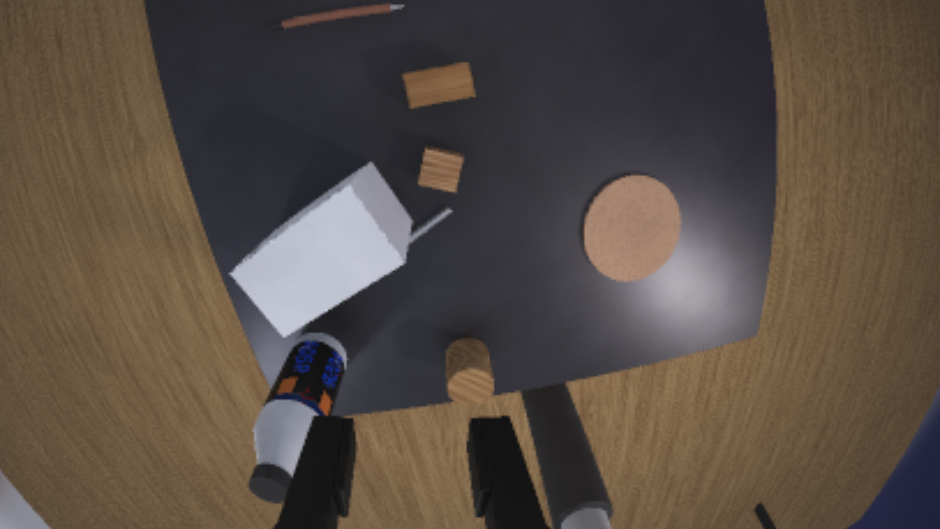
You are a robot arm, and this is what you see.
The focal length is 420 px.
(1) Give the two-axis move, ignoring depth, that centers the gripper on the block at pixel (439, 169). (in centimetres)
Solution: 2.0 cm right, then 1.3 cm up.
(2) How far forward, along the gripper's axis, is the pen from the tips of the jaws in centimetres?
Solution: 27.0 cm.
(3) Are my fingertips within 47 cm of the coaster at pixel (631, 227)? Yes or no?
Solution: Yes.
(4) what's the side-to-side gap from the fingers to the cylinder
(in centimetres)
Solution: 4.7 cm right.
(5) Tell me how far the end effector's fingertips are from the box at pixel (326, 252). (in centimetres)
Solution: 18.5 cm.
